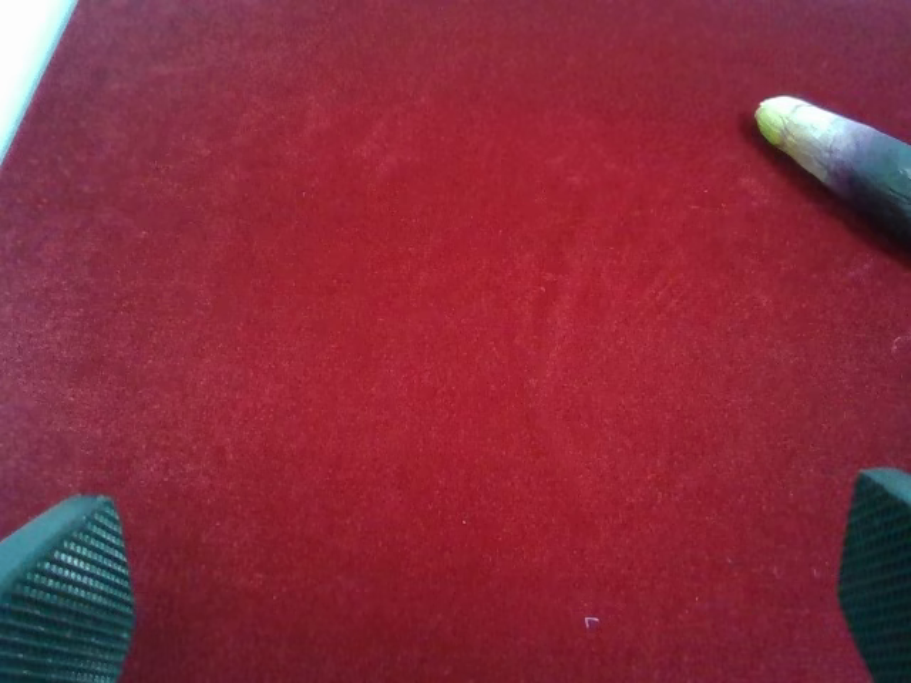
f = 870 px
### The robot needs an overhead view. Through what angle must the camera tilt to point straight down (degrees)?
about 34°

